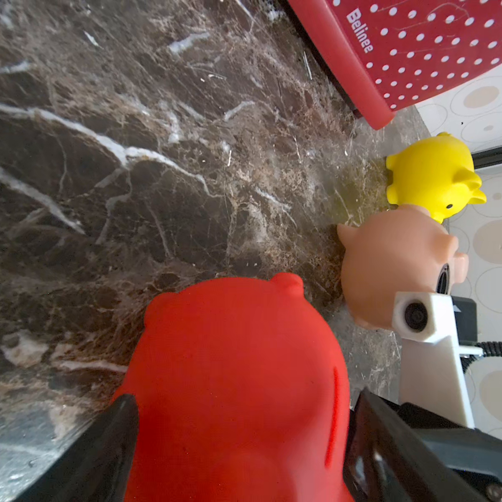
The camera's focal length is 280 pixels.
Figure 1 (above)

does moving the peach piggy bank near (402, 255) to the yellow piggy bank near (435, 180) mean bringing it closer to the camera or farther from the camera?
farther
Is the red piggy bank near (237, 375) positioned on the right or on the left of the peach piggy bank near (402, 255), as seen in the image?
left
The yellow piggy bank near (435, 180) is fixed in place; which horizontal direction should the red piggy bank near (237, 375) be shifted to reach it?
right
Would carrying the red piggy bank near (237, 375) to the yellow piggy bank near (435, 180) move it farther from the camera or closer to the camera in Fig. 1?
farther
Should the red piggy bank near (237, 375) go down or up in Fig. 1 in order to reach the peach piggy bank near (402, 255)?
up
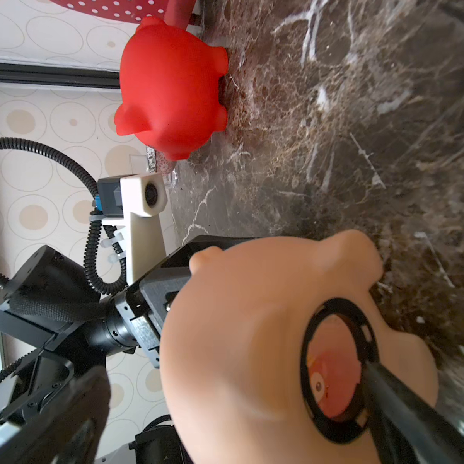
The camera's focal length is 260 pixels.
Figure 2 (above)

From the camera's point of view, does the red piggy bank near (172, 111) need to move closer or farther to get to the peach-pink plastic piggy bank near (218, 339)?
closer
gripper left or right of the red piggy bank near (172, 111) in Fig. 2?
right
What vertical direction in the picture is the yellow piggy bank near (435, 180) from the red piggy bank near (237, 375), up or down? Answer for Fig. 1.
up
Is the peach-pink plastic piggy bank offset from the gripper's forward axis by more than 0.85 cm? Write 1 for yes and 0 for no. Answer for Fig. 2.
1
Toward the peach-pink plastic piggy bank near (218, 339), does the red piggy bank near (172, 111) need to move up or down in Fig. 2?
down
